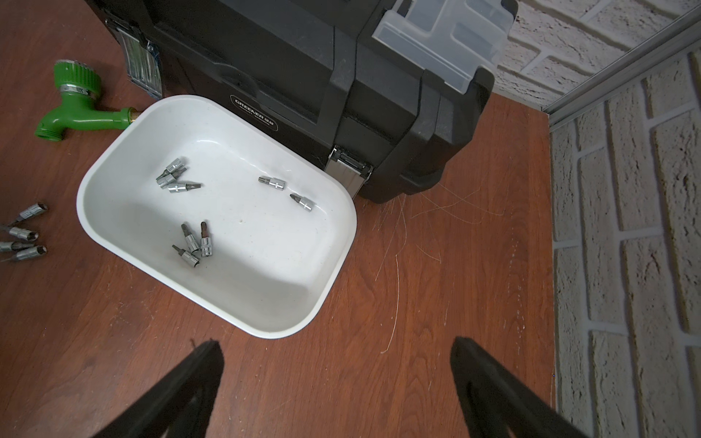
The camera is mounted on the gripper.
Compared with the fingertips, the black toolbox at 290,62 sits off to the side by 3.9 cm to the left.
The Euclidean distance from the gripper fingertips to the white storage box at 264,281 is 21.2 cm.
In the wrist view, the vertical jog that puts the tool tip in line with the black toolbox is 10.1 cm up.
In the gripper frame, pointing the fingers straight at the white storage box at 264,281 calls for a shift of 8.9 cm to the left and 10.5 cm down.
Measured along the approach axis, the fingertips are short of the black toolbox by 15.9 cm.
